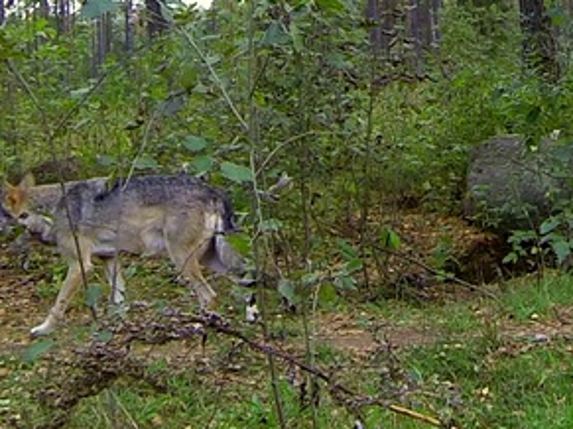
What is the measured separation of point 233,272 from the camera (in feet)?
26.7

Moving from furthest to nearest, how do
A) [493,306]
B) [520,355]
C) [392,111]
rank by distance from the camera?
[392,111] > [493,306] > [520,355]

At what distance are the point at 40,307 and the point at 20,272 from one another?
4.90ft

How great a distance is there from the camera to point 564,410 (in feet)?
15.5

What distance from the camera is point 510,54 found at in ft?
33.7

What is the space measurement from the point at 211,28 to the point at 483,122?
259 inches

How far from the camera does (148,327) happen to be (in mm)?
3733

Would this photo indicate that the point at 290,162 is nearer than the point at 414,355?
No

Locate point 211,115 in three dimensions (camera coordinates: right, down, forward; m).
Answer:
(-0.45, -0.60, 5.80)

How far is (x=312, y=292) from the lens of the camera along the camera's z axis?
4218 mm

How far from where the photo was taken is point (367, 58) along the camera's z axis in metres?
7.39

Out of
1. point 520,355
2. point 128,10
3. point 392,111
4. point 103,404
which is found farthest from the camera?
point 392,111

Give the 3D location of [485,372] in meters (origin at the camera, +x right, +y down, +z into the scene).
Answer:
(1.17, 0.94, 5.57)

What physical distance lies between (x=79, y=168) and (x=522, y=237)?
5.33 meters

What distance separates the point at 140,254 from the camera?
8.68 meters

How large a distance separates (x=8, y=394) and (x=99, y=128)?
140 inches

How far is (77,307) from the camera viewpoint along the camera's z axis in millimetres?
8765

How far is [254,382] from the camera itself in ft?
18.1

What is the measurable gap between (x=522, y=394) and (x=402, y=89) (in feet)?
15.3

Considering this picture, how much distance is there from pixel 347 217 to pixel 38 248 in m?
4.03

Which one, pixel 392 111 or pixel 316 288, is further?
pixel 392 111

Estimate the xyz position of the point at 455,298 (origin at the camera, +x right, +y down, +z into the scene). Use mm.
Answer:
(1494, 739, 8314)

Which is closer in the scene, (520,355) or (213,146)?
(213,146)
